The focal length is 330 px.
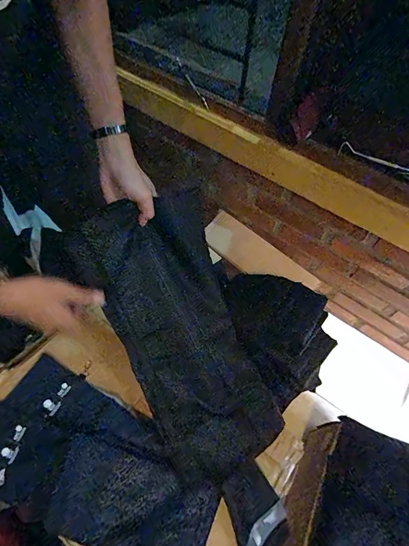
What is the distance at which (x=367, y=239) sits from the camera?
81.8 cm

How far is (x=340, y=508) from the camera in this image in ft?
2.205

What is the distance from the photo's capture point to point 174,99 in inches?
34.75

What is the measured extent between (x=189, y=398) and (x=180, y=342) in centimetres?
9.6

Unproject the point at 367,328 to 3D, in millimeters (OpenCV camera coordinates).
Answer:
(520, 175, 1050)

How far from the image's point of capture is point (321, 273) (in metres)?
1.030

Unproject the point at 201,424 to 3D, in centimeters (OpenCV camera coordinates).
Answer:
(-0.4, 25.7, 56.1)

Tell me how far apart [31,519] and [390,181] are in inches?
36.22

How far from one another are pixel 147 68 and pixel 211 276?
63.1cm

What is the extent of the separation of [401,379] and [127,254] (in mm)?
982

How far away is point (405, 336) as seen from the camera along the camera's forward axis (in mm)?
973

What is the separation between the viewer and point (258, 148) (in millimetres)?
818

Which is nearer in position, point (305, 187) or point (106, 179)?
point (106, 179)

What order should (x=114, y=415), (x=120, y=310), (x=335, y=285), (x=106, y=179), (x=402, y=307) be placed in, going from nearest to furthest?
(x=106, y=179), (x=120, y=310), (x=114, y=415), (x=402, y=307), (x=335, y=285)

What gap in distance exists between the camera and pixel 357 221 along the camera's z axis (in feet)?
2.577

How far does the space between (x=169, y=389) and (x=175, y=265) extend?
0.210 m

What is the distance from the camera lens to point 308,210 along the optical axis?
89.5cm

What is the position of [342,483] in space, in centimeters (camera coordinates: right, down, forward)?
(29.0, 44.0, 69.3)

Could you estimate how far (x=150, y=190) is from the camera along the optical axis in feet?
1.612

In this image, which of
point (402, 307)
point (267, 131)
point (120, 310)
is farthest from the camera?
point (402, 307)

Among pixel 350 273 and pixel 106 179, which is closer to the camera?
pixel 106 179

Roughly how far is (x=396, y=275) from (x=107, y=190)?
0.734m

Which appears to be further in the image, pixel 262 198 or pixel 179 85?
pixel 262 198
